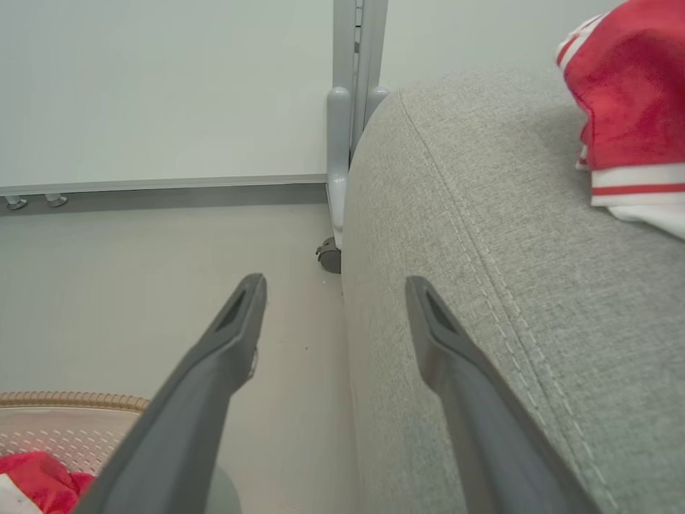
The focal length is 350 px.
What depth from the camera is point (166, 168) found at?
62.9 cm

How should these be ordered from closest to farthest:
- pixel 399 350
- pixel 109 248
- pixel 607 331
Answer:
pixel 607 331, pixel 399 350, pixel 109 248

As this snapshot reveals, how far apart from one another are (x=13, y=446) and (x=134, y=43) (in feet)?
1.744

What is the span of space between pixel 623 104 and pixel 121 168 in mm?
714

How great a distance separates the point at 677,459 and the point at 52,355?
0.624m

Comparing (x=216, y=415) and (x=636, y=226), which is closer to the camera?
(x=216, y=415)

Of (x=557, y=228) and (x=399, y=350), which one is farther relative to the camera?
(x=399, y=350)

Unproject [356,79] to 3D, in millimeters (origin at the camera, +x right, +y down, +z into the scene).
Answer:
(22, -289, 568)

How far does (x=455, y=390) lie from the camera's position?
76 millimetres

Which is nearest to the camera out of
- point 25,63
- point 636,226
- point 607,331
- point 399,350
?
point 607,331

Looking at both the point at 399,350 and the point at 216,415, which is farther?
the point at 399,350

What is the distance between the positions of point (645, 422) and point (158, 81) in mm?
657

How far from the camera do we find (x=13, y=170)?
1.936 ft

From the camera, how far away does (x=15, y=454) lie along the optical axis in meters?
0.304

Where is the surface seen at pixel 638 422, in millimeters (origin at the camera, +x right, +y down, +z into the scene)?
(85, 48, 102)

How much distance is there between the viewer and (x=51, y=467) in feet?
1.022

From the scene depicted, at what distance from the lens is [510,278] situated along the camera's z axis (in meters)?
0.149

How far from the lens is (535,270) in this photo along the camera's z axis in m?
0.145

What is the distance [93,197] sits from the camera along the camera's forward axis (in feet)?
2.367

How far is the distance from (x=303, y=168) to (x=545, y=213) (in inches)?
21.70

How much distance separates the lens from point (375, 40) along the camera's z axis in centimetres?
53.1

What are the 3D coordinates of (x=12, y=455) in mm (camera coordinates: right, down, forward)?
(-315, 190, 301)

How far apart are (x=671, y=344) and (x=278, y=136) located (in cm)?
60.1
